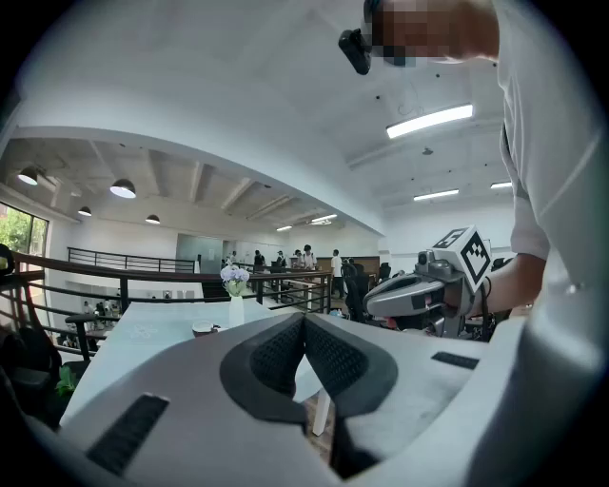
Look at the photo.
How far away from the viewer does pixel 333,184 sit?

2.69 metres

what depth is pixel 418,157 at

2.60 metres

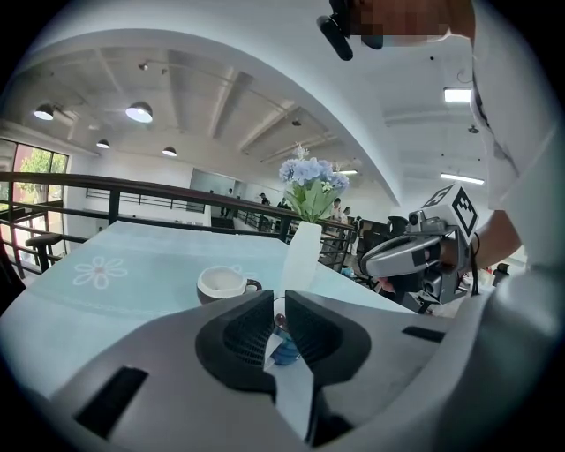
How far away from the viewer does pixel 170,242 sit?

0.47 metres

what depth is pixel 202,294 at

0.21 metres

